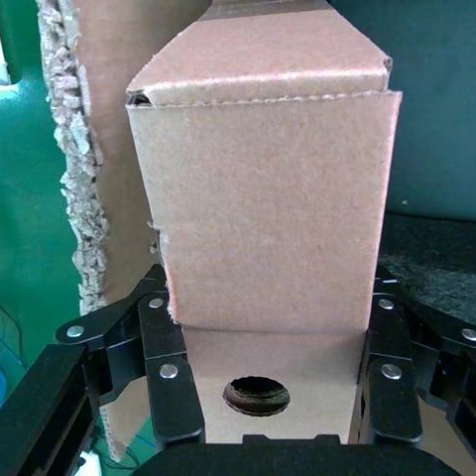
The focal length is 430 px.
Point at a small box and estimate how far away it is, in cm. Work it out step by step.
Location: (265, 208)
Endpoints: (152, 221), (382, 221)
Apparent size = 382 - 152 = 230 px
Actual size ≈ 5.5 cm
Distance = focal length × actual size / apparent size = 430 × 5.5 / 230 = 10.3 cm
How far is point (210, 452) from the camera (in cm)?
7.3
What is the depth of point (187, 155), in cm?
9.6
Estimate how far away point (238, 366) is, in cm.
13.1
